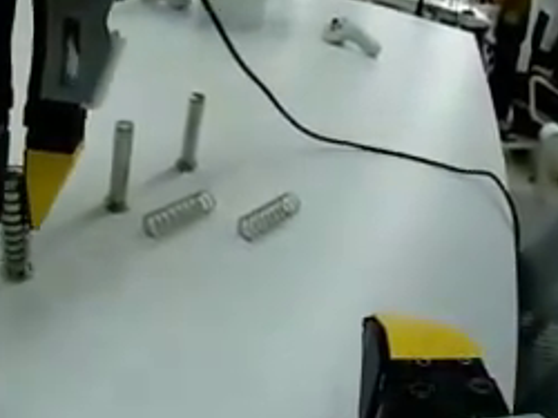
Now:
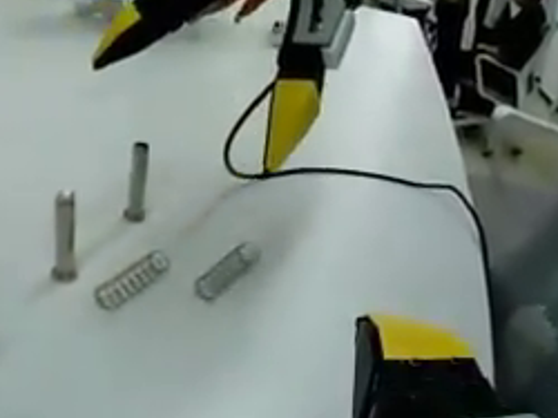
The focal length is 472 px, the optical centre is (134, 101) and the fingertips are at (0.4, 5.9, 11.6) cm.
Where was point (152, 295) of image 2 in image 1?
[197, 230]
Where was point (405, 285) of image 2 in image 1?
[434, 259]
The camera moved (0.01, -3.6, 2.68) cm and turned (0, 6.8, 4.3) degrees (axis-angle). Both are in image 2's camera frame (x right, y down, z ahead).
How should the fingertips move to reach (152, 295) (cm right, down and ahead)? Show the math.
Match in image 1: (197, 230)
Lens distortion: too large to triangulate
Estimated depth ≈ 26.1 cm
Right of the camera ≈ 1.1 cm
Down from the camera ≈ 11.4 cm
Offset = (right, down, depth) − fingertips = (1.1, 11.4, 26.1) − (0.4, 5.9, 11.6) = (0.7, 5.5, 14.5) cm
Between the fingers? no
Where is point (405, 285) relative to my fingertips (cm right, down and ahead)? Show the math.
Match in image 1: (434, 259)
Lens distortion: too large to triangulate
Estimated depth ≈ 26.5 cm
Right of the camera ≈ 18.4 cm
Down from the camera ≈ 12.5 cm
Offset = (right, down, depth) − fingertips = (18.4, 12.5, 26.5) − (0.4, 5.9, 11.6) = (18.0, 6.6, 14.9) cm
Between the fingers? no
